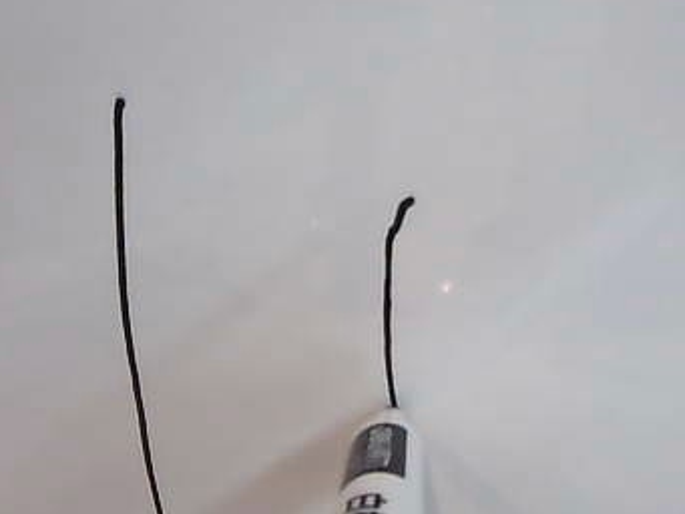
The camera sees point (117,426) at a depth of 28.1cm.
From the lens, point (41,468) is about 29.1cm away.
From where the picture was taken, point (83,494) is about 28.6cm away.
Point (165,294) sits 27.3cm from the camera.
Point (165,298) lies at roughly 27.3cm from the camera.
